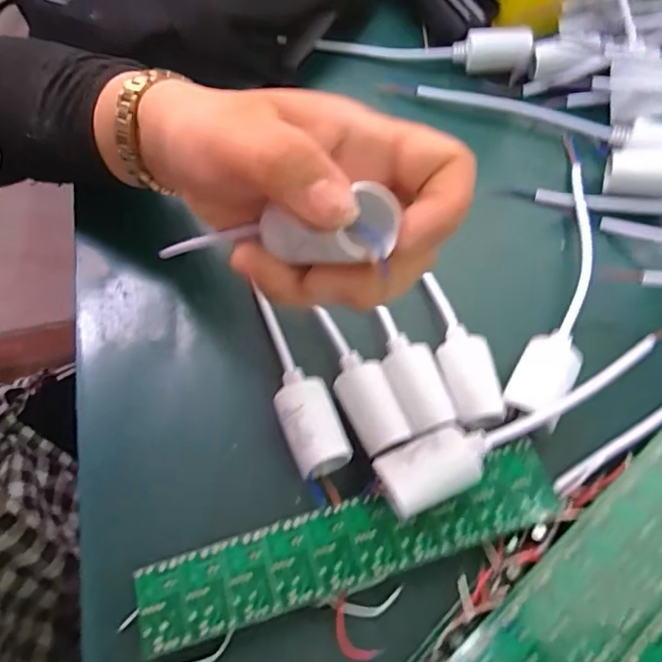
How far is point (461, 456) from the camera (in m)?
0.257
